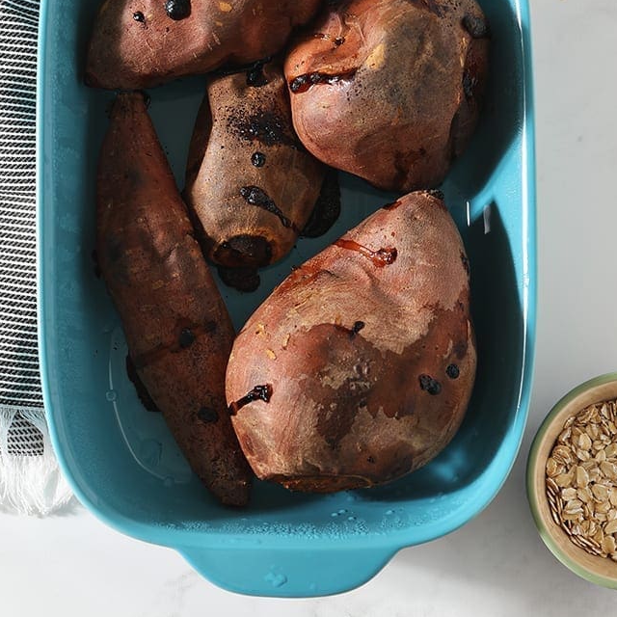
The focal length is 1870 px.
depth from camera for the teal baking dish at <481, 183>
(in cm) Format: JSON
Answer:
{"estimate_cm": 85.0}
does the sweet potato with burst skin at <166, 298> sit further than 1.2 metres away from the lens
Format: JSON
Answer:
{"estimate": false}
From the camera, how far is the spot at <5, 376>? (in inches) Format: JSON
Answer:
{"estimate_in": 33.5}
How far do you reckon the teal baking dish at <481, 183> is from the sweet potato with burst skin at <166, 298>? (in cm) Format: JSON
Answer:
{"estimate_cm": 15.3}
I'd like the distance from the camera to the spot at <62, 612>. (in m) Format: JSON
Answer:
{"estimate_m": 0.890}
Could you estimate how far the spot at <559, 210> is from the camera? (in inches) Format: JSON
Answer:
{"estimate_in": 35.2}
